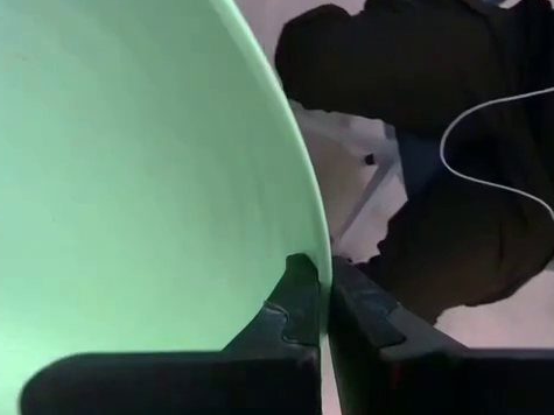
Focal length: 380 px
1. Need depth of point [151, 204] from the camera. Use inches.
5.0 inches
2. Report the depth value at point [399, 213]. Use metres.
0.746 metres
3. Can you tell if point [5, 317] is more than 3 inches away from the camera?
yes
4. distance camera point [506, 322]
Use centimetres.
150.6 centimetres
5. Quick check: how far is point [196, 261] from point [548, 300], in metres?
1.966 metres
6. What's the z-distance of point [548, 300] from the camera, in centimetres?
161.9 centimetres
